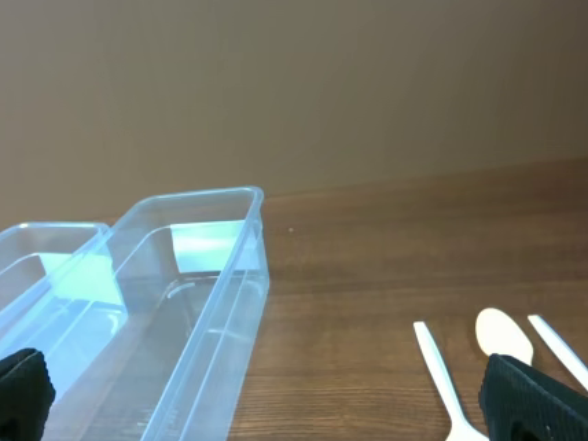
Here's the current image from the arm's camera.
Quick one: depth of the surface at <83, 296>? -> I'd estimate 0.367 m.
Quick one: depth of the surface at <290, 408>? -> I'd estimate 0.312 m.
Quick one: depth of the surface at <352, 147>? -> I'd estimate 0.601 m.
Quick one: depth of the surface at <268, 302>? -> I'd estimate 0.423 m.
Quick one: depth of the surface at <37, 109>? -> I'd estimate 0.586 m.
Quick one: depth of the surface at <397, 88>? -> I'd estimate 0.561 m.
